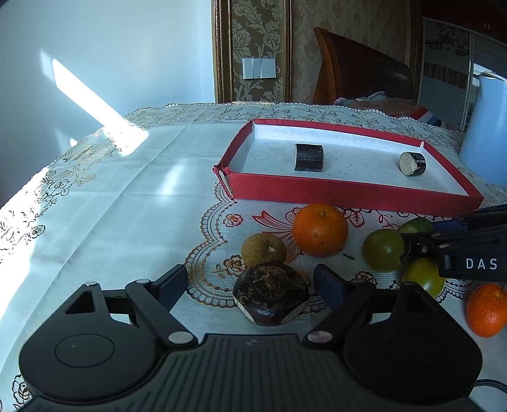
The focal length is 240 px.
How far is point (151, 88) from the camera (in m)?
0.713
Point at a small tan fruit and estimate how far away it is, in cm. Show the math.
Position in the image: (261, 248)
Edges: (241, 251), (285, 246)
Apparent size = sqrt((285 - 241)^2 + (251 - 246)^2) = 44 px
Actual size ≈ 3.0 cm
Distance from the camera = focal length * actual size / apparent size = 240 * 3.0 / 44 = 16.4 cm
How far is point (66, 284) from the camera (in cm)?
14.2
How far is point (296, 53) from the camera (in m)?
0.974
